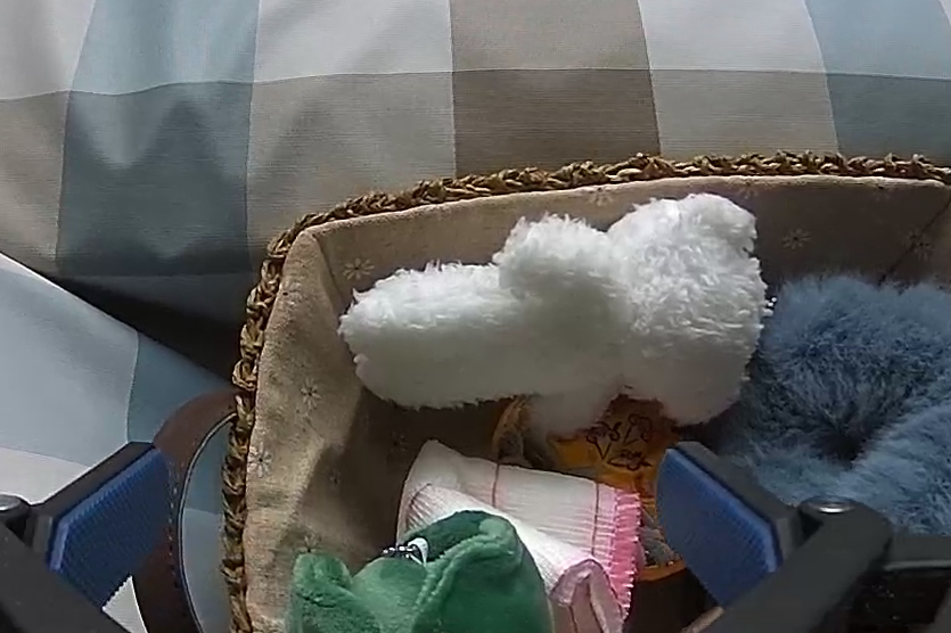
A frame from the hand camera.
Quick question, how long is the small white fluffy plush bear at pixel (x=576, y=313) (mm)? 110 mm.
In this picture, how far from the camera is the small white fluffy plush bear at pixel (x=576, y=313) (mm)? 208 mm.
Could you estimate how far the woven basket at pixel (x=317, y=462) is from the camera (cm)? 22.5 cm.
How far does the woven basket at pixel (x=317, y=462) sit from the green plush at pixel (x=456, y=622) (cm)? 8.8 cm.
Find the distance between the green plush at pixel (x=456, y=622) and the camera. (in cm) 14.5 cm.
